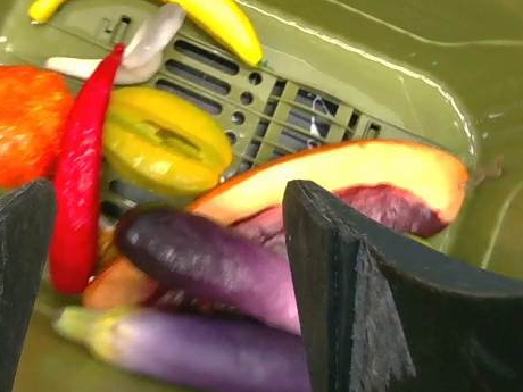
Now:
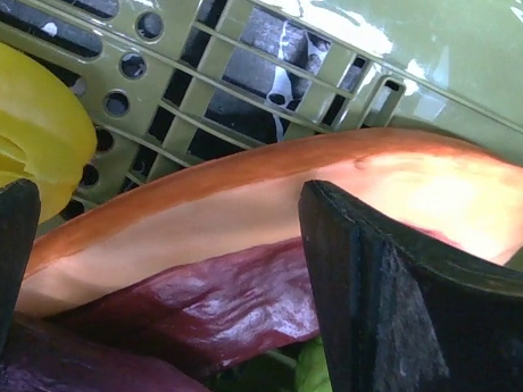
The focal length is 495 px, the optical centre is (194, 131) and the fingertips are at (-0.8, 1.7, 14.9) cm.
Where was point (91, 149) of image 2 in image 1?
[228, 153]
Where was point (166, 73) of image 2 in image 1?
[256, 121]
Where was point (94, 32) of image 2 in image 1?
[218, 101]
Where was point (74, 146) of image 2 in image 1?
[220, 151]
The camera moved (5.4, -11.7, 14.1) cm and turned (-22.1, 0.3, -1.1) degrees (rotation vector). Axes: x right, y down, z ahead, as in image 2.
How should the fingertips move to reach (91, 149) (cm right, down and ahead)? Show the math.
Same point in image 1: (228, 153)
Lens distortion: small
With the camera's turn undone = (228, 153) rotated by (22.1, -0.3, 1.1) degrees = (229, -44)
Shift in y = -44 - 149 = -193 px
Pixels from centre = -44 - 131 = -175 px
Depth = (focal length · move down - pixels from centre · move ahead) / shift = (495 · (-11.7) - (-175) · 14.1) / (-193) = (-5791.5 - (-2467.5)) / (-193) = -3324 / (-193) = 17.2 cm
Right of the camera = (x - centre x) · depth / focal length = (91 - 194) · 17.2 / 495 = -3.6 cm
Down from the camera = (y - centre y) · depth / focal length = (149 - 131) · 17.2 / 495 = 0.6 cm
Offset = (right, down, depth) - fingertips = (-3.6, 0.6, 17.2) - (-0.8, 1.7, 14.9) = (-2.8, -1.1, 2.3) cm
Between the fingers? no
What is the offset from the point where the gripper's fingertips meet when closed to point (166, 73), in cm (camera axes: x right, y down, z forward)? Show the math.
Same point in image 1: (256, 121)
Lens distortion: small
With the camera's turn undone = (256, 121) rotated by (22.1, -0.3, 1.1) degrees = (261, -80)
Shift in y = -80 - 73 = -153 px
Pixels from centre = -80 - 131 = -211 px
Depth = (focal length · move down - pixels from centre · move ahead) / shift = (495 · (-11.7) - (-211) · 14.1) / (-153) = (-5791.5 - (-2975.1)) / (-153) = -2816.4 / (-153) = 18.4 cm
Right of the camera = (x - centre x) · depth / focal length = (166 - 194) · 18.4 / 495 = -1.0 cm
Down from the camera = (y - centre y) · depth / focal length = (73 - 131) · 18.4 / 495 = -2.2 cm
Offset = (right, down, depth) - fingertips = (-1.0, -2.2, 18.4) - (-0.8, 1.7, 14.9) = (-0.2, -3.9, 3.5) cm
Between the fingers? no
